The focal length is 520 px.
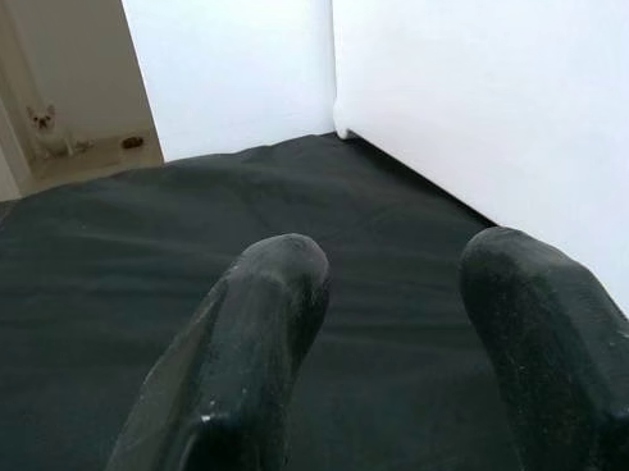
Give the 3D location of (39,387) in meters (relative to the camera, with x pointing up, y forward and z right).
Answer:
(-0.081, 0.291, -0.147)

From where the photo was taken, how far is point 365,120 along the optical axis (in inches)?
22.91

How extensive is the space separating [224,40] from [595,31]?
0.476 meters

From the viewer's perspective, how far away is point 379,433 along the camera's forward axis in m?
0.229

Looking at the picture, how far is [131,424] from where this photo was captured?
0.205 ft

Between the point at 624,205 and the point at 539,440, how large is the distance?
21.6cm

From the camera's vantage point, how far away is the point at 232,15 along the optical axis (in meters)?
0.621

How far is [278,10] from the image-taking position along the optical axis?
0.629 metres

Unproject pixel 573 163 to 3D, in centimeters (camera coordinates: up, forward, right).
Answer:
(3.9, 27.5, 14.1)

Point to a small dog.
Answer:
[46,126]

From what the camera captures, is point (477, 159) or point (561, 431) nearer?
point (561, 431)

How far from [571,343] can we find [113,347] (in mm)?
295

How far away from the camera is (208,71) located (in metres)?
0.638

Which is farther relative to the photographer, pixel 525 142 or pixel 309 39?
pixel 309 39

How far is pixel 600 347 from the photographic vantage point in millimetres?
61

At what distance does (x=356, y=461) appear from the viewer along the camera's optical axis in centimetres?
21.9

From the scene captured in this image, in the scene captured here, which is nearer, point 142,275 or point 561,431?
point 561,431

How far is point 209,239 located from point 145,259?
5.0 centimetres
